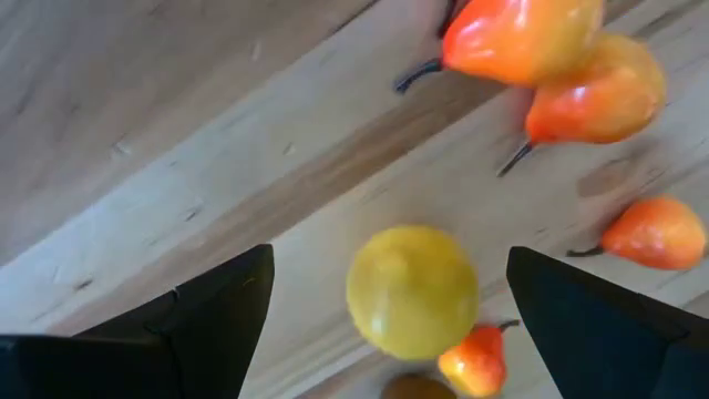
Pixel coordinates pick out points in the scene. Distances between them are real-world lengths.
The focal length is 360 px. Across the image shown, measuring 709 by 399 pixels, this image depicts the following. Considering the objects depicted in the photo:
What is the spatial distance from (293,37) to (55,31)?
0.052 m

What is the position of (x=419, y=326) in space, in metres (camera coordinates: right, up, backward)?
(0.017, -0.034, -0.098)

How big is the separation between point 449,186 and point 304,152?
5.5 cm

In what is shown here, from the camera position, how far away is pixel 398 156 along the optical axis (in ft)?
0.391

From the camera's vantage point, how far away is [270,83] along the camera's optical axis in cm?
9.6

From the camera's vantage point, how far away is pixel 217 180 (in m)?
0.108

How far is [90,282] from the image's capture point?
11.5 centimetres

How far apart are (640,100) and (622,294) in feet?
0.188

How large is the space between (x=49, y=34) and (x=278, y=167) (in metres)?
0.060

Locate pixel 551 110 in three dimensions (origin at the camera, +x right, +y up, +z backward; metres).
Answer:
(0.058, 0.027, -0.106)

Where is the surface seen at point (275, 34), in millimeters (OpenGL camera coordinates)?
(-21, 42, -90)

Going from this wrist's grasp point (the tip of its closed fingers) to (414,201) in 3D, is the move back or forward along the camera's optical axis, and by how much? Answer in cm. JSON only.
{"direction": "forward", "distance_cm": 2.2}

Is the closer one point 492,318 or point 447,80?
point 447,80

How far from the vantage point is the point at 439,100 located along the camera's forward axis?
0.111 m

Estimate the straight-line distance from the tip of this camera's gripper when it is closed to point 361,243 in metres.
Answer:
0.028

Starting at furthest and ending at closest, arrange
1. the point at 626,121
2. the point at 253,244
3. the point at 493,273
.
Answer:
the point at 493,273 > the point at 253,244 > the point at 626,121

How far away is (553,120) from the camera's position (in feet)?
0.350

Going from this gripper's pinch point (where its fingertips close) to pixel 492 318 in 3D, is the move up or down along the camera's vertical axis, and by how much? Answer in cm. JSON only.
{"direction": "down", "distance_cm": 4.2}

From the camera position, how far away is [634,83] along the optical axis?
9.5cm

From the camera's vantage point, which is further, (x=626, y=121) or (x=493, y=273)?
(x=493, y=273)

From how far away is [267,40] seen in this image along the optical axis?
0.296ft

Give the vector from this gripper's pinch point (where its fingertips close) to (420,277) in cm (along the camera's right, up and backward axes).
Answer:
(0.8, -0.2, 0.9)

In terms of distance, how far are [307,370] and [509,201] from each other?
122 millimetres

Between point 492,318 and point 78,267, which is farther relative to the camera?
point 492,318

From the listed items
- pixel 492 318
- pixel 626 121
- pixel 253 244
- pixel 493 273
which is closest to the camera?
pixel 626 121

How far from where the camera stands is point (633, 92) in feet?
0.313

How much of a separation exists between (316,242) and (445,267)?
0.161 ft
